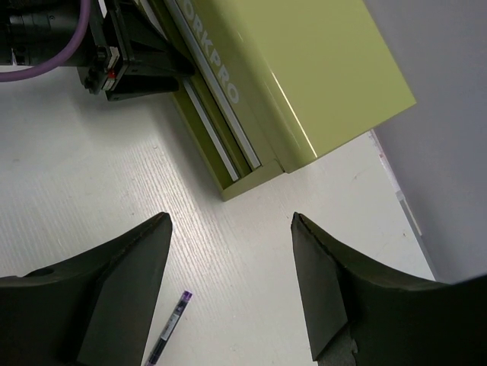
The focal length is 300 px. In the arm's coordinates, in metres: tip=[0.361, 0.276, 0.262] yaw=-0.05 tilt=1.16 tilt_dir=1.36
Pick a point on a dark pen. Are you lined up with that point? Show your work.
Dark pen: pixel (186, 295)
Where the gripper would land if lowered straight down: (168, 245)
Offset right in the image ≈ 0.025 m
Offset up in the image ≈ -0.060 m
Image right, in the arm's axes = (cos(yaw), sin(yaw)) = (cos(-0.05), sin(-0.05)) = (0.999, -0.050)
Image up, in the arm's axes = (-sin(yaw), cos(yaw)) = (0.050, 0.999)
Move = offset right * image right + offset up * image up = 0.025 * (0.999, -0.050) + (-0.060) * (0.050, 0.999) = (0.022, -0.061) m
New position = tip + move = (0.361, 0.276) + (0.022, -0.061) = (0.383, 0.215) m
Length of the move = sqrt(0.022^2 + (-0.061)^2) = 0.065 m
Lined up (within 0.02 m)? 0.065 >= 0.02, so no
